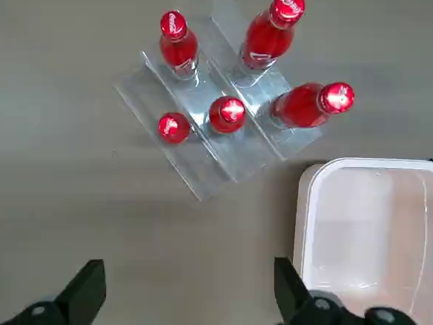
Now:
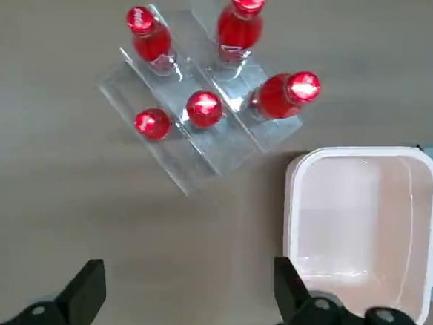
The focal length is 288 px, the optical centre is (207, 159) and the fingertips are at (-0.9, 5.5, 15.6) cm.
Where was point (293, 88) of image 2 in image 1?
[328, 98]
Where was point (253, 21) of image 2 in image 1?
[287, 31]
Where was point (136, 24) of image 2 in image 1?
[169, 28]
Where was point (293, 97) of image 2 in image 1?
[327, 107]
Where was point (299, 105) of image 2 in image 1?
[327, 115]
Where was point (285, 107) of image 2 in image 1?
[314, 117]
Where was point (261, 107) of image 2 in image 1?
[284, 116]
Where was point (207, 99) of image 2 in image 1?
[236, 105]
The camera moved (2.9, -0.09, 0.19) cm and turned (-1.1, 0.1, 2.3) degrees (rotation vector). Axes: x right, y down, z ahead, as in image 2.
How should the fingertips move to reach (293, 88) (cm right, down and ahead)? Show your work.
Match in image 1: (328, 98)
Lens distortion: small
Corrected for the turn = (328, 98) rotated by (1.1, -0.1, -2.3) degrees = (325, 87)
Shift in x = 325 − 293 = 32 px
Pixels from centre = 325 − 207 = 118 px
Depth = (focal length × move right − pixels from centre × move ahead) / shift = (288 × 2.9 − 118 × 0.19) / 32 = (835.2 − 22.42) / 32 = 812.78 / 32 = 25.4 cm
Right of the camera = (x − centre x) × depth / focal length = (293 − 207) × 25.4 / 288 = 7.6 cm
Down from the camera = (y − centre y) × depth / focal length = (88 − 159) × 25.4 / 288 = -6.3 cm
From the fingertips = (right, down, depth) − fingertips = (7.6, -6.3, 25.4) − (-0.9, 5.5, 15.6) = (8.5, -11.8, 9.8) cm
Between the fingers? no
